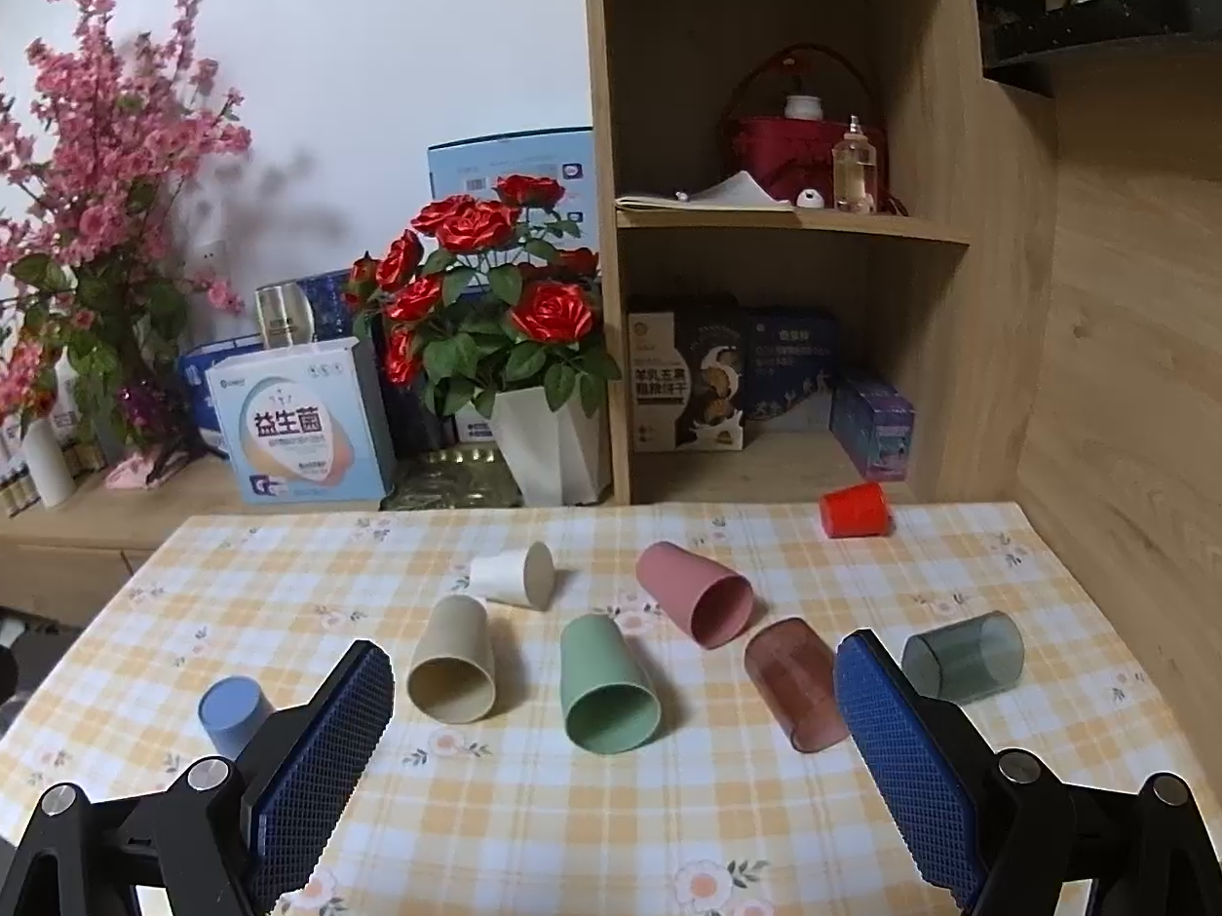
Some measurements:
Suppose a depth sensor read the brown cup seen at <788, 662> as exactly as far away as the red cup seen at <853, 513>, and the reading for the red cup seen at <853, 513> was accurate. Was the reading for the brown cup seen at <788, 662> too low or too high?
A: too low
B: too high
Answer:
B
To nest the white cup seen at <517, 579> onto the brown cup seen at <788, 662>, which horizontal direction must the white cup seen at <517, 579> move as the camera sees it: left or right?
A: right
B: left
Answer:
A
Reading the photo right to left like a line of Arabic text, do you come to the red cup seen at <853, 513> after or before the photo's centre?
A: after
B: before
Answer:
B
The red cup seen at <853, 513> would end up on which side, left or right, if the picture were turned through 180°?
A: right
B: left
Answer:
B
Calling sorted(objects, key=lambda o: o.y) on pixel coordinates with y pointing down, which is first, the red cup seen at <853, 513> or the brown cup seen at <788, 662>?
A: the red cup
B: the brown cup
Answer:
A
